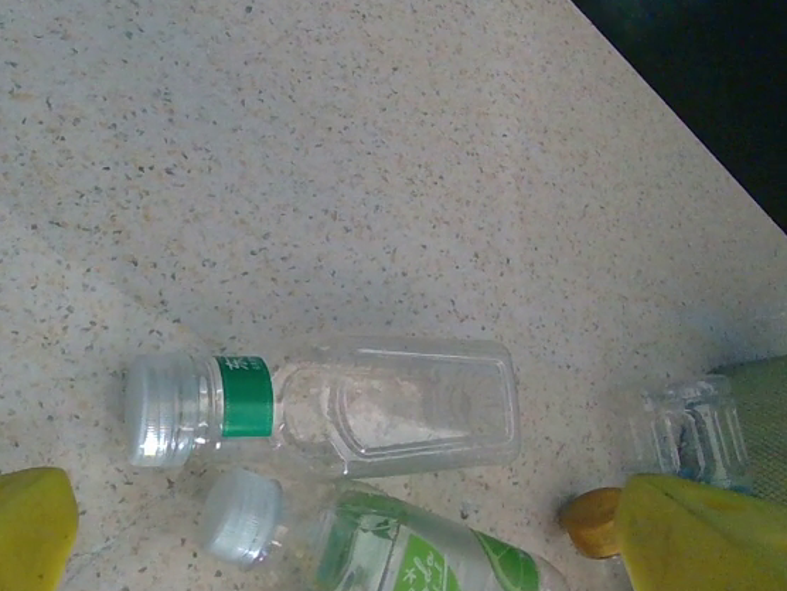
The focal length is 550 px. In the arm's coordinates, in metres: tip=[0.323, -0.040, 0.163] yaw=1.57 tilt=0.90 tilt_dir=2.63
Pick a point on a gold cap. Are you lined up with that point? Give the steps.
Gold cap: at (586, 518)
Where the gripper would land if lowered straight down: (146, 474)
Offset right in the picture ≈ 0.226 m
Offset up in the picture ≈ -0.024 m
Picture right, in the arm's axes = (cos(yaw), sin(yaw)) = (cos(1.57), sin(1.57)) = (0.001, 1.000)
Picture up, in the arm's axes = (-sin(yaw), cos(yaw)) = (-1.000, 0.001)
Move = offset right × picture right + offset up × picture up = 0.226 × (0.001, 1.000) + (-0.024) × (-1.000, 0.001) = (0.024, 0.226) m
Target = tip + move = (0.323, -0.040) + (0.024, 0.226) = (0.347, 0.186) m
Length of the move = √(0.024² + 0.226²) = 0.227 m
Lined up (within 0.02 m)? 0.227 ≥ 0.02, so no
